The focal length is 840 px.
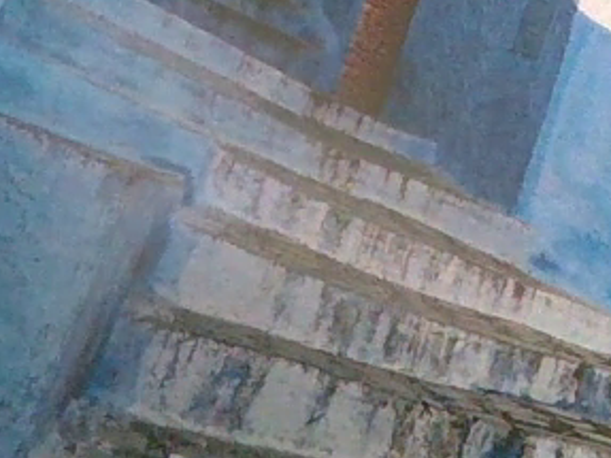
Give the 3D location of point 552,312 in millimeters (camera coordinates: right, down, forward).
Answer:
(38, 13, 130)

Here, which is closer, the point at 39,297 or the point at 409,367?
the point at 39,297

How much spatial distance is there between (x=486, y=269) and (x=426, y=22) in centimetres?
3.7

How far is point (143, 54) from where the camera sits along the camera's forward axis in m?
0.099

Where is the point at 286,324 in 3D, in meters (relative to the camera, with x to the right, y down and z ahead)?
(-0.003, 0.013, 0.110)

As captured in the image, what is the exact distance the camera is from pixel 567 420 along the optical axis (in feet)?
0.438

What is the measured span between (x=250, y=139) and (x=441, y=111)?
0.095 feet

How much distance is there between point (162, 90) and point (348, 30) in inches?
1.04

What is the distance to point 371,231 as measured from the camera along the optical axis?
115 mm

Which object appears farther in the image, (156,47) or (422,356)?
(422,356)

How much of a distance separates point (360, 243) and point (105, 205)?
0.035 metres

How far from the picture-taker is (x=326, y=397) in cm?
11.4

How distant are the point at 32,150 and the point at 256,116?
0.091ft

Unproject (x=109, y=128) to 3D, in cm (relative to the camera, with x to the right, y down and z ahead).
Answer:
(-2.3, -1.2, 9.8)

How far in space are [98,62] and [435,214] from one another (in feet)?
0.166

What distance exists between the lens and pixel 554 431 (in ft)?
0.435

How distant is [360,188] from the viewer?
113 millimetres

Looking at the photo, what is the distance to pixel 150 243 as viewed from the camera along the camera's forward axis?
0.101 m

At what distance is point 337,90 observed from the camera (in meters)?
0.110

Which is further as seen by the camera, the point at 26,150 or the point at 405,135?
the point at 405,135

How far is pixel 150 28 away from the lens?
9.9cm
